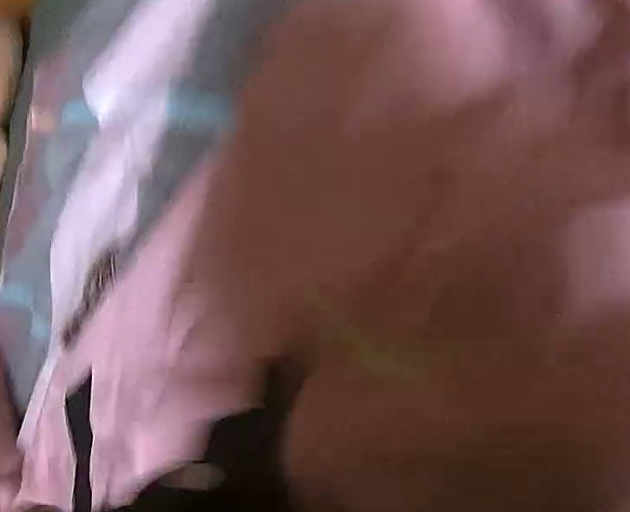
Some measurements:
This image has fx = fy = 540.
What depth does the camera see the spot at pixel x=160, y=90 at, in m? That's 0.326 meters.
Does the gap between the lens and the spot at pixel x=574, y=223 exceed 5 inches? No
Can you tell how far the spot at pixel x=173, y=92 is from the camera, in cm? That's 31.3 centimeters.
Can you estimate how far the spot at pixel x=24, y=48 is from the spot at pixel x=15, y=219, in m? About 0.425 meters.
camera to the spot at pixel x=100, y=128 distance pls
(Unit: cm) The camera is 37.7 centimeters from the spot at pixel x=100, y=128.
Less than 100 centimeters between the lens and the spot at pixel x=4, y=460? Yes
